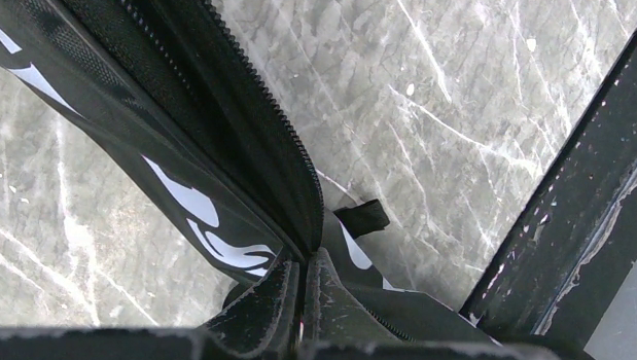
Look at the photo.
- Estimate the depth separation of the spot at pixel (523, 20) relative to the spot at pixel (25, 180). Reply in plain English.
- The spot at pixel (523, 20) is 75 mm farther back.
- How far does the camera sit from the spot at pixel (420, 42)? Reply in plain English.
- 313 mm.
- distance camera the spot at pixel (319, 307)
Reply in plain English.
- Approximately 91 mm.
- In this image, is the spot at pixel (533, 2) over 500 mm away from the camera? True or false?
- false
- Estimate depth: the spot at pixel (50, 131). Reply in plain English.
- Looks like 260 mm.
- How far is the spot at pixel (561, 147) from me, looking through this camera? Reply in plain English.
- Maybe 352 mm.
